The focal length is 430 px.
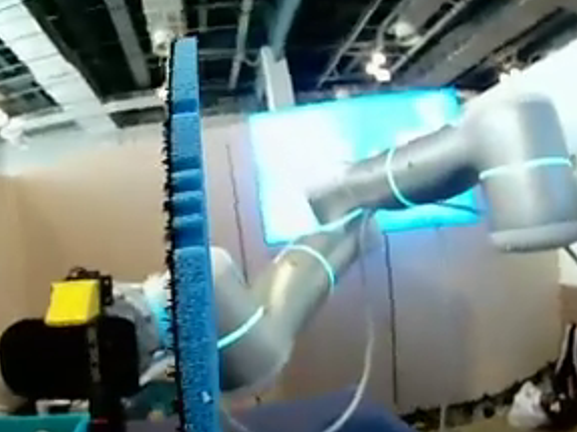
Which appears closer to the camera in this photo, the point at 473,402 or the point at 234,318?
the point at 234,318

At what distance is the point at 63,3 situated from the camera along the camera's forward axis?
5196 mm

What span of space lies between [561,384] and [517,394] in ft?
1.202

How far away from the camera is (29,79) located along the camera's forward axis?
6.455 metres

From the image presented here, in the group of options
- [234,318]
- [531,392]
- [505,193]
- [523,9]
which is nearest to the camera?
[505,193]

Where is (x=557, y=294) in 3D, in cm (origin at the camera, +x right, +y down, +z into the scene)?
(203.3, 48.1, 266.9)

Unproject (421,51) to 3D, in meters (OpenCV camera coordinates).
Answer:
(2.818, -3.422, 8.053)

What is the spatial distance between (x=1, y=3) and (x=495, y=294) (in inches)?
238.33

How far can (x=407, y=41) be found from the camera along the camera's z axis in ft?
24.838

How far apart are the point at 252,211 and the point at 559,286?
2.333 m

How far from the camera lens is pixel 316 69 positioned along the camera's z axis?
26.201 ft

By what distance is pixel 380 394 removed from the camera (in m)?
2.270

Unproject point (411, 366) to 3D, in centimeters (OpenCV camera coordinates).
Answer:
(73.7, 83.9, 229.0)

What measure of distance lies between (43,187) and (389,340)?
91.34 inches

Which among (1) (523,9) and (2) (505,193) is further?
(1) (523,9)

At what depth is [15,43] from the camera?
4.913 meters

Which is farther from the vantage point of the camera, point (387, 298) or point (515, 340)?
point (515, 340)

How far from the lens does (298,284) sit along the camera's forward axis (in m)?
0.601

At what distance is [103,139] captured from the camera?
7.985 m

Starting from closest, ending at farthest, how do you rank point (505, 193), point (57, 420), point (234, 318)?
point (505, 193) → point (234, 318) → point (57, 420)

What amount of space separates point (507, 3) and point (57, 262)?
7.367 m

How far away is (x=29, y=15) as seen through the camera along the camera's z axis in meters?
4.489

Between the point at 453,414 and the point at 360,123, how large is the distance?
181.5 cm
